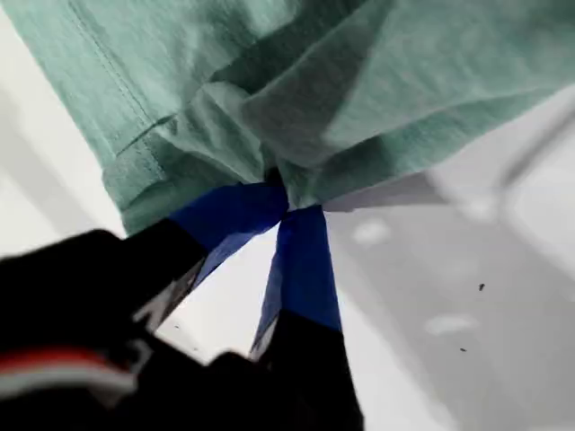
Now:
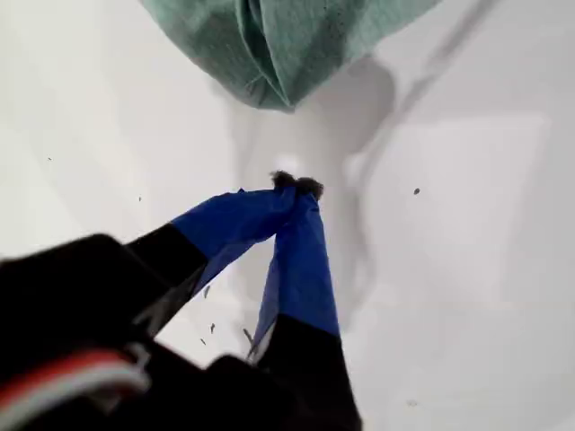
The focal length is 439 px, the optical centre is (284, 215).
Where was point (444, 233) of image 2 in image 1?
out of view
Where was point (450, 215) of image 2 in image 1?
out of view
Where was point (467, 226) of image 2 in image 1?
out of view
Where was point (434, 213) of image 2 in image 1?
out of view
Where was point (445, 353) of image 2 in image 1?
out of view
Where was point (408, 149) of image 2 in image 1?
out of view
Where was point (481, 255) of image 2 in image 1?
out of view
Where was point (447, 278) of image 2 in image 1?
out of view
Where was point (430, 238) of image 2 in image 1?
out of view
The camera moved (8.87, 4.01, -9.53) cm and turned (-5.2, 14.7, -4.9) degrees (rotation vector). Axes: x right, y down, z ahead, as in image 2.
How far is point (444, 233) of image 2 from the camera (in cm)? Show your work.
In image 1: out of view, so can't triangulate
Depth ≈ 19.8 cm
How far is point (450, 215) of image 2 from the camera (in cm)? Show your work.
In image 1: out of view, so can't triangulate
Depth ≈ 19.1 cm
